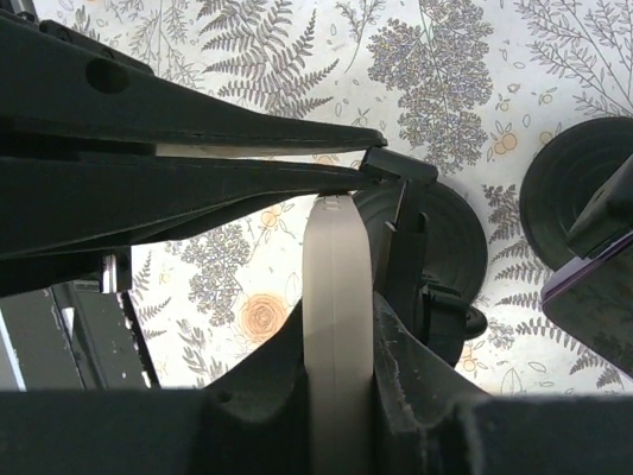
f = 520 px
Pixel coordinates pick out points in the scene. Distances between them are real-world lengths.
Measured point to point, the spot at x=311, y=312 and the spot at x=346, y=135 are 7.6 cm apart.
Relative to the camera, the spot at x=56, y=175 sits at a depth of 11.1 cm.
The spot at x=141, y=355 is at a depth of 43.6 cm.
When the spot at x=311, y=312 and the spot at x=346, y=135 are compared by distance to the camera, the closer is the spot at x=311, y=312.
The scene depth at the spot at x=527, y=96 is 34.1 cm.
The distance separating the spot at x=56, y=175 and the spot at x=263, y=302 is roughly 30.0 cm.
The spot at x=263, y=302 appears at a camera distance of 40.3 cm.
